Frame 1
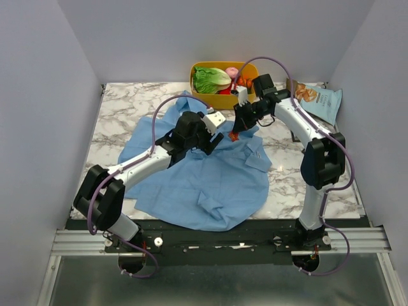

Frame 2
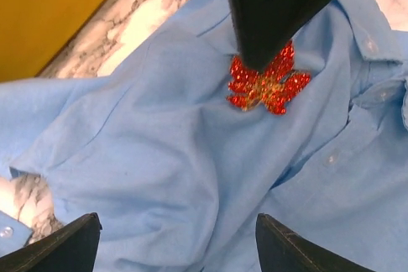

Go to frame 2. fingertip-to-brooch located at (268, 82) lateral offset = Right by 0.051 meters.
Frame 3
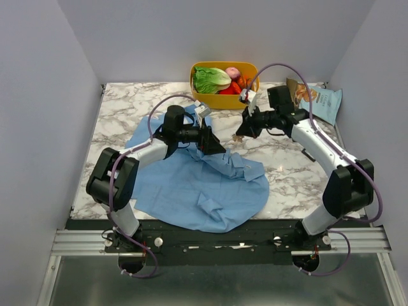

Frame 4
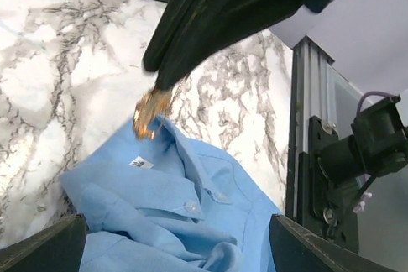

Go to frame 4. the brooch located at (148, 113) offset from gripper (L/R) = Left by 0.014 meters.
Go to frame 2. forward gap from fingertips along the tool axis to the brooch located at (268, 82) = 0.080 meters.
